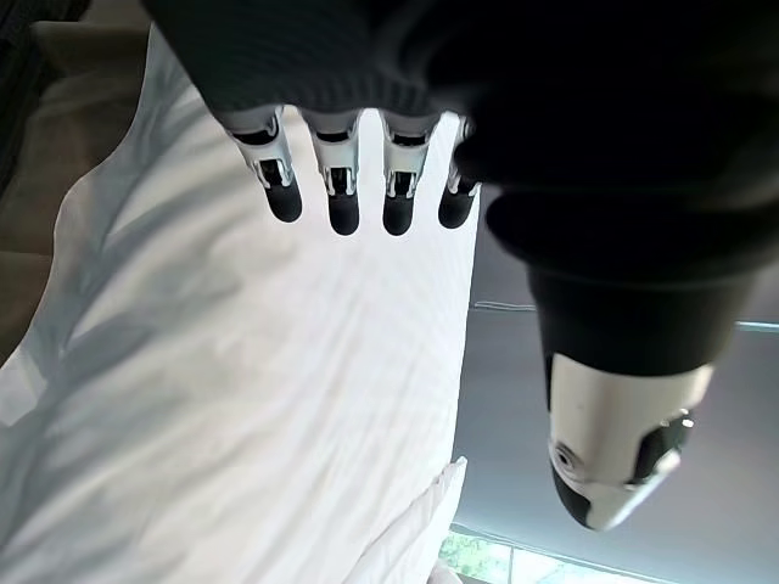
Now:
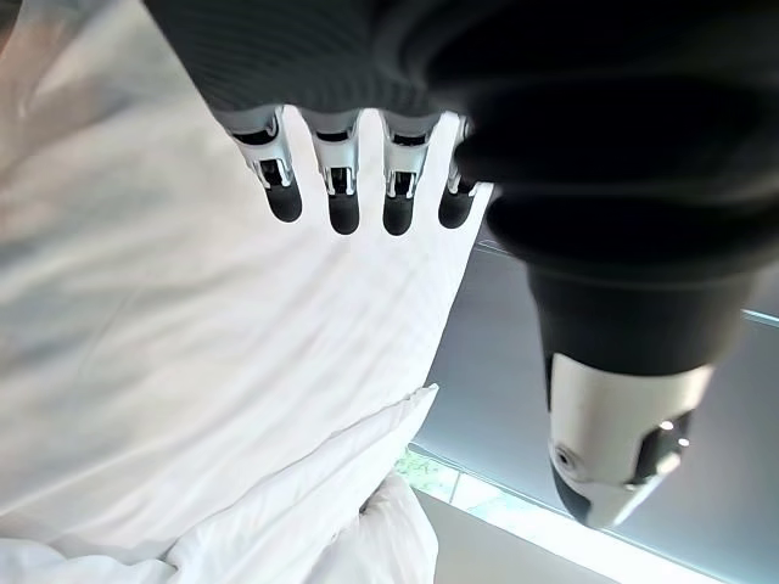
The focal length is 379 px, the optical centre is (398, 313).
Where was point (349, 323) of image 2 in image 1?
[361, 436]
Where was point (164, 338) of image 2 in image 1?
[194, 518]
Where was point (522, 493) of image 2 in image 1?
[583, 559]
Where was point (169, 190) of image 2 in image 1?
[186, 391]
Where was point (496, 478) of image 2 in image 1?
[551, 548]
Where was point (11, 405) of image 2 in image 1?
out of view
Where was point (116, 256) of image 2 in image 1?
[147, 458]
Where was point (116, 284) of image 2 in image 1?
[149, 482]
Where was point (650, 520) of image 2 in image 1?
[725, 562]
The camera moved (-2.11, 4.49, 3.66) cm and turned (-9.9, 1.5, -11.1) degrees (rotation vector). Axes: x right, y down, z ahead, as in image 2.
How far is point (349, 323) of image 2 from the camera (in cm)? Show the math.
Match in image 1: (361, 436)
Lens distortion: small
Without the rotation = (361, 436) rotated by (9.9, -1.5, 11.1) degrees = (337, 358)
Parallax in y = 358 - 323 = 35 px
Pixels from centre = 358 - 313 = 45 px
Depth = (focal length * move down - pixels from centre * move ahead) / parallax = (379 * 4.49 - 45 * 3.66) / 35 = (1701.71 - 164.7) / 35 = 1537.01 / 35 = 43.9 cm
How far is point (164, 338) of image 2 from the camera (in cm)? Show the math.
Match in image 1: (194, 518)
Lens distortion: small
Without the rotation = (194, 518) rotated by (9.9, -1.5, 11.1) degrees = (167, 402)
Parallax in y = 402 - 338 = 64 px
Pixels from centre = 402 - 313 = 89 px
Depth = (focal length * move down - pixels from centre * move ahead) / parallax = (379 * 4.49 - 89 * 3.66) / 64 = (1701.71 - 325.74) / 64 = 1375.97 / 64 = 21.5 cm
